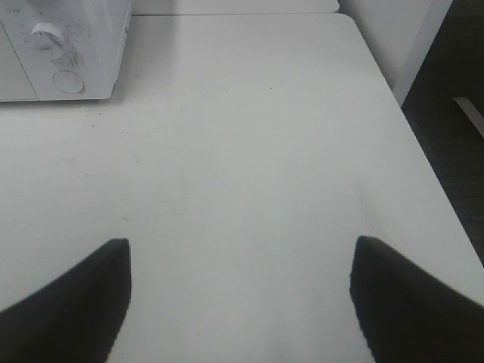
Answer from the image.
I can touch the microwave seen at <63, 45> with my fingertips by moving nineteen centimetres left, five centimetres up and thirty-five centimetres forward.
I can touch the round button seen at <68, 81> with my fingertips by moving twenty-one centimetres left, zero centimetres up and thirty-nine centimetres forward.
